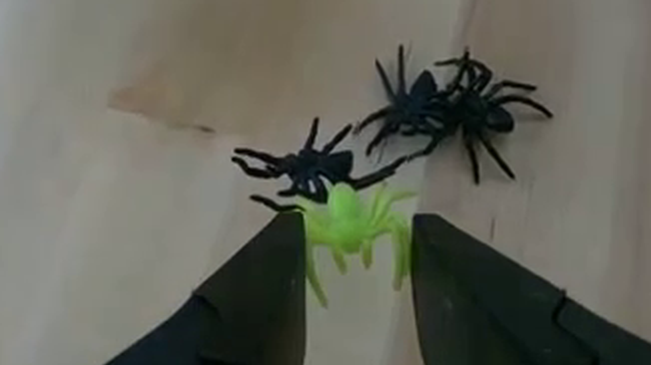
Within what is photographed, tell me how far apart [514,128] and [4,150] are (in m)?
0.137

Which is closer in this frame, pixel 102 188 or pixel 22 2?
pixel 102 188

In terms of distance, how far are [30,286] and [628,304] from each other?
0.470ft

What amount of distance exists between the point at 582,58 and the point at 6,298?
160mm

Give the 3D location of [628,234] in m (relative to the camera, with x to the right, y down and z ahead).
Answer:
(0.070, 0.012, 0.153)

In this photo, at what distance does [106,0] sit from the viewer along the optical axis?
18.8cm

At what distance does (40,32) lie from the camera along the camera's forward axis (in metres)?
0.187

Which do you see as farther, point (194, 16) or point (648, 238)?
point (194, 16)

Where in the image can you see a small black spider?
(304, 166)

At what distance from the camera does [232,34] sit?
180mm

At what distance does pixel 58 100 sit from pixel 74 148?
0.65 inches

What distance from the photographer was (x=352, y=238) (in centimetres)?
11.3

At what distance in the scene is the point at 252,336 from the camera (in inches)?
2.60

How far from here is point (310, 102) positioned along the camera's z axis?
17.1 centimetres

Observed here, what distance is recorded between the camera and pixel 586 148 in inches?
6.31

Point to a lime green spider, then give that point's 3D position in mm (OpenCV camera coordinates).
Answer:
(350,222), at (4, 7, 114)

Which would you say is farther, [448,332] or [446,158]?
[446,158]

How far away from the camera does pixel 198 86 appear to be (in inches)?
6.95

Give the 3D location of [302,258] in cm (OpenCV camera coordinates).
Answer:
(-0.3, 1.0, 8.9)
